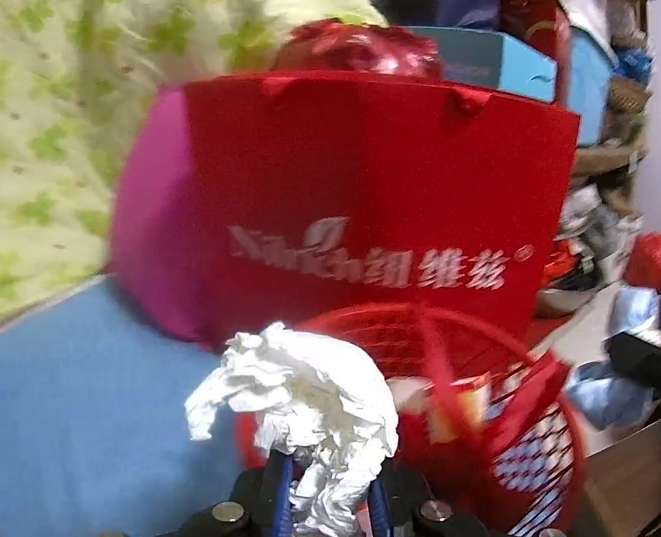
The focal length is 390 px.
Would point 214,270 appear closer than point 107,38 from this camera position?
Yes

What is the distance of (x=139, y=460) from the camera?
1.066 feet

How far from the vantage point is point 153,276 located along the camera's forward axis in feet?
1.596

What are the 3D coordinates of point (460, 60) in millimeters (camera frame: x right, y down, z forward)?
(202, -338, 529)

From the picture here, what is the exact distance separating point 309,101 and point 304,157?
0.045 meters

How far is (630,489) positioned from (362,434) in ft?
2.370

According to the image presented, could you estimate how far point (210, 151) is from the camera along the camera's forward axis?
32.2 cm

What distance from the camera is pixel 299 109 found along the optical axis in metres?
0.264

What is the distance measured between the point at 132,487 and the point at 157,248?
0.972ft

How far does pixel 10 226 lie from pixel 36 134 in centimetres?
23.6

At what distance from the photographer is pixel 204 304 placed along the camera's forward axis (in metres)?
0.476

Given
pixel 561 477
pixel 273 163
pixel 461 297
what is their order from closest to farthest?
1. pixel 561 477
2. pixel 273 163
3. pixel 461 297

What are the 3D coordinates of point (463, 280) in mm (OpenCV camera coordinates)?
(116, 8, 327)

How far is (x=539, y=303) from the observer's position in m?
1.187

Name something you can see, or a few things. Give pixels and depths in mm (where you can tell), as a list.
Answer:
- red mesh basket (545,442)
- red paper bag (374,208): 294 mm
- magenta cushion (147,246): 479 mm
- blue cloth (27,442): 326 mm
- crumpled white tissue wad (318,409): 93 mm

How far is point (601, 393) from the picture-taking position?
0.438 feet

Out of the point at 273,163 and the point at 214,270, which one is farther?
the point at 214,270

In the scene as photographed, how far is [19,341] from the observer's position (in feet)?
1.667
